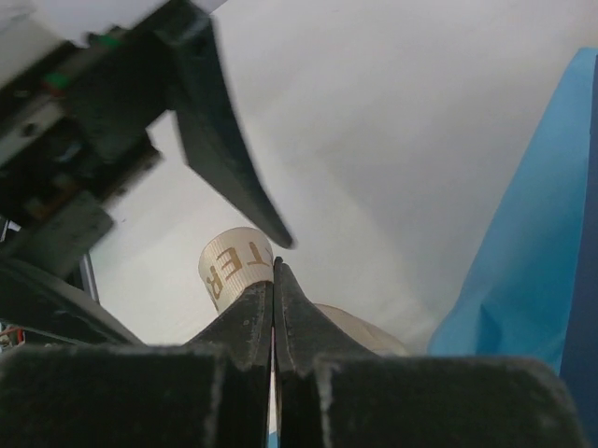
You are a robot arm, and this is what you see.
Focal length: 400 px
What is the depth value of the spot at (285, 220)? Give it in mm. A rough figure will do. Don't use digits.
three hundred forty-four millimetres
Which is nearest the camera out of the spot at (370, 27) and the spot at (489, 161)?
the spot at (489, 161)
What's the distance to the spot at (394, 123) from the camera position? Give it in mm. A rough figure will do. Don't use digits.
three hundred forty-eight millimetres
